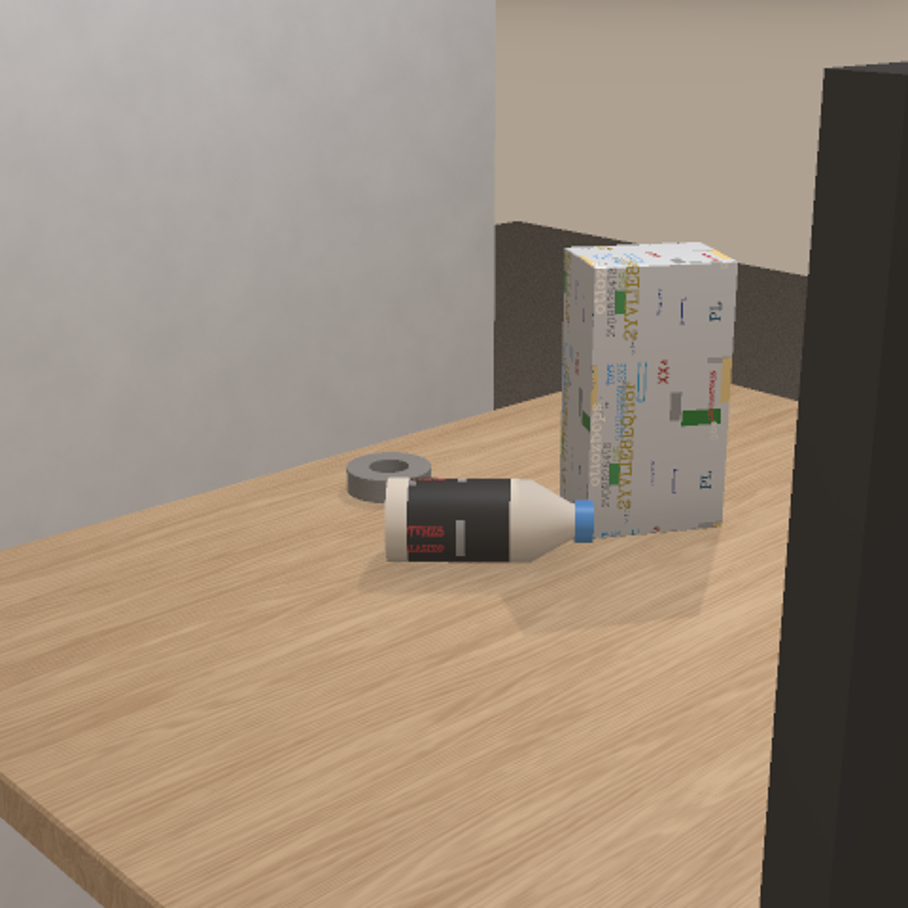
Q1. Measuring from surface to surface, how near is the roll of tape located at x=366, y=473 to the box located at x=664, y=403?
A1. 106 mm

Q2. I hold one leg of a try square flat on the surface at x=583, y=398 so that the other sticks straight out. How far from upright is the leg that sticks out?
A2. 90 degrees

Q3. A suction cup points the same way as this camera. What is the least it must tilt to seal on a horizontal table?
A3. 71 degrees

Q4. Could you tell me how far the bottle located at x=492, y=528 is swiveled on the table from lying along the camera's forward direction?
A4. 88 degrees

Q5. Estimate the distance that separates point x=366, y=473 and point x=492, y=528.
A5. 184 mm

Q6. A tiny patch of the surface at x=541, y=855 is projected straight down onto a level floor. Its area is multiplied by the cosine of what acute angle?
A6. 0 degrees

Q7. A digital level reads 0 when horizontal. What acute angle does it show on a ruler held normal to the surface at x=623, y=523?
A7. 0 degrees

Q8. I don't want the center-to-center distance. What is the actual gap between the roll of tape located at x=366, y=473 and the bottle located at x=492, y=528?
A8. 79 mm

